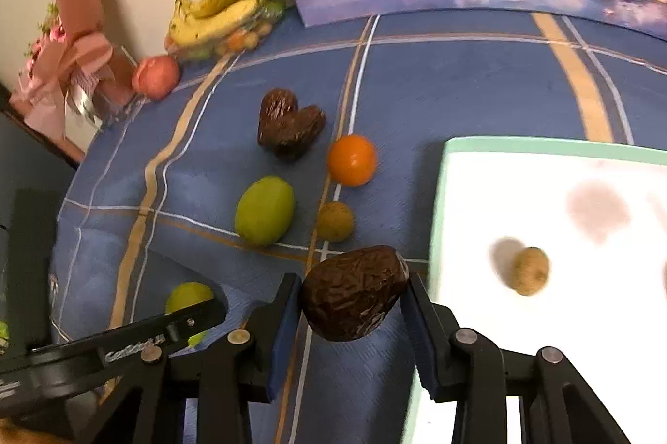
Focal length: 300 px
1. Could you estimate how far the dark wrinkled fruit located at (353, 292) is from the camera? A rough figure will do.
~104 mm
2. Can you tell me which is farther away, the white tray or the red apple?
the red apple
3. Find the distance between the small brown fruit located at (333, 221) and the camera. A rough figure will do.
~184 mm
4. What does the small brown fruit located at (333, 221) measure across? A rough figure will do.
~25 mm
